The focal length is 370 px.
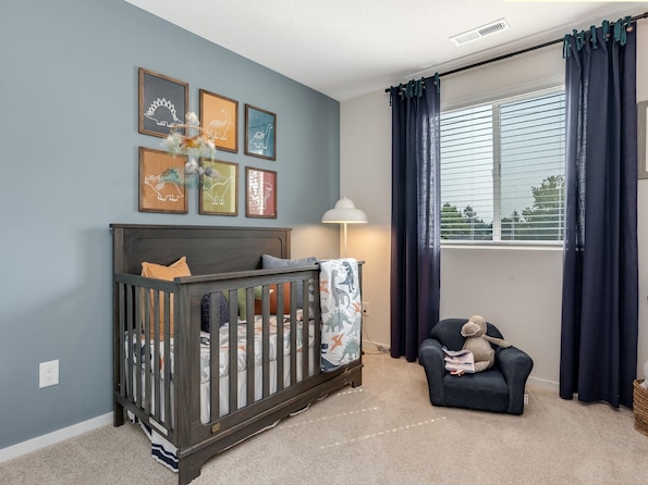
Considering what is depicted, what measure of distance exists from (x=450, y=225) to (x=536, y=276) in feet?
2.42

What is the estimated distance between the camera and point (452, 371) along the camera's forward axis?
230 cm

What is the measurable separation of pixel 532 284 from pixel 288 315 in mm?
1719

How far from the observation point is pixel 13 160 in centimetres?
175

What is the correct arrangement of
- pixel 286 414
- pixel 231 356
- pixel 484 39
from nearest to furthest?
pixel 231 356, pixel 286 414, pixel 484 39

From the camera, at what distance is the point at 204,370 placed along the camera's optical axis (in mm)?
1700

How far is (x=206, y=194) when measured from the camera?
252 cm

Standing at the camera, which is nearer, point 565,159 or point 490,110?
point 565,159

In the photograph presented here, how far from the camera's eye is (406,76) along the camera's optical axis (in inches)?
123

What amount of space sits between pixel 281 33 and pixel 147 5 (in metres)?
0.79

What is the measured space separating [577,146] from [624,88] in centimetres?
38

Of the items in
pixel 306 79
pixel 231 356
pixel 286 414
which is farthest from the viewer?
pixel 306 79

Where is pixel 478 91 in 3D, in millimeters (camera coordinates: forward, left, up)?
(2841, -1177, 1147)

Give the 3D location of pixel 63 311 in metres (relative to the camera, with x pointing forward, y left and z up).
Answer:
(1.91, 1.32, -0.35)

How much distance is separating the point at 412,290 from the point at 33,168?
102 inches

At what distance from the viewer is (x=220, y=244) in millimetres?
2552

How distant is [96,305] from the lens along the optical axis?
6.64 feet

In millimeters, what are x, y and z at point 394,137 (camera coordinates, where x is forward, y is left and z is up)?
(3187, -604, 896)

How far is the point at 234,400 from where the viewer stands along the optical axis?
179 cm

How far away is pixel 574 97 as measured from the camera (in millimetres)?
2337

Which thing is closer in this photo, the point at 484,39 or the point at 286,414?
the point at 286,414

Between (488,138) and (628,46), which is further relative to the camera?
(488,138)

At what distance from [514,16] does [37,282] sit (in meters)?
3.01
